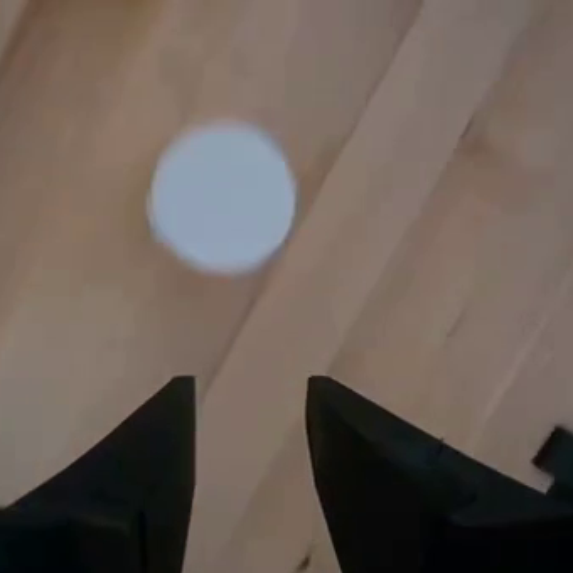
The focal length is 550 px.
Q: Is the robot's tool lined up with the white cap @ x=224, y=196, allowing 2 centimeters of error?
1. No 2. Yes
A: 1. No
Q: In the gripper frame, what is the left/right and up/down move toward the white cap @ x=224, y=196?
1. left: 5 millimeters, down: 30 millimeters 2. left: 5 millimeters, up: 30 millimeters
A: 2. left: 5 millimeters, up: 30 millimeters
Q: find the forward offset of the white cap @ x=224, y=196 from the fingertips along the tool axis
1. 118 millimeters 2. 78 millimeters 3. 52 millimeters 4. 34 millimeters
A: 2. 78 millimeters
